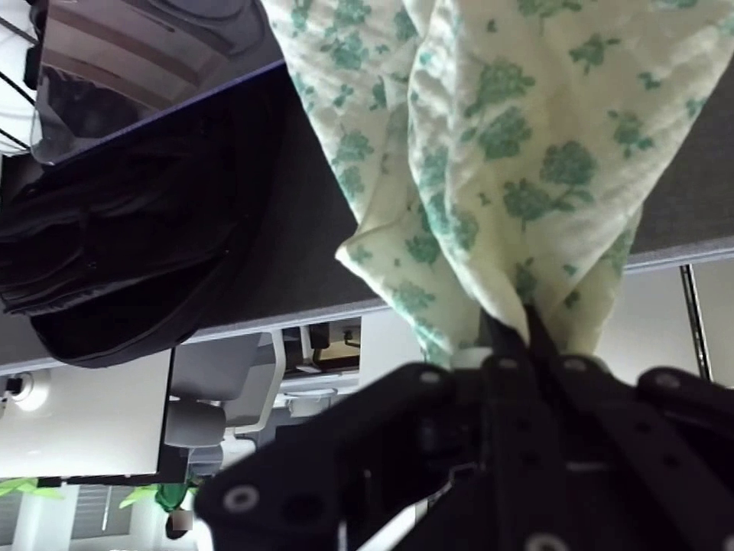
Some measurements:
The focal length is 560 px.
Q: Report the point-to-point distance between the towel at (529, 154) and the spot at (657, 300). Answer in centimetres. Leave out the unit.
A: 65.8
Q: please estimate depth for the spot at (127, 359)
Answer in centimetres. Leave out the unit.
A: 62.5
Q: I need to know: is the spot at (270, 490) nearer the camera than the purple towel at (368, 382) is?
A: purple towel not visible
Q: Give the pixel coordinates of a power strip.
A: not in the image
